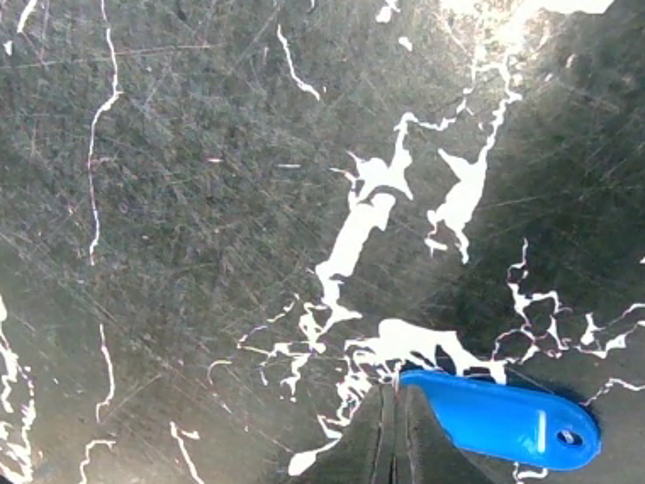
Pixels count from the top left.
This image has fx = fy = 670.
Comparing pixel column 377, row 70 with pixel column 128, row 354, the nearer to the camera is pixel column 377, row 70.
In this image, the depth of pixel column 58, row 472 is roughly 28 cm.
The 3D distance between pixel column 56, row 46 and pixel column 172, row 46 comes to 3 cm.
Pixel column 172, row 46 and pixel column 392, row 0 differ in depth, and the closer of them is pixel column 392, row 0.
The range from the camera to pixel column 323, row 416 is 17 cm.
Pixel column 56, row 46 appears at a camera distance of 15 cm.
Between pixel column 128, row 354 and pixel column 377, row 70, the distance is 12 cm.
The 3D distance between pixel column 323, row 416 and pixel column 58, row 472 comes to 16 cm.
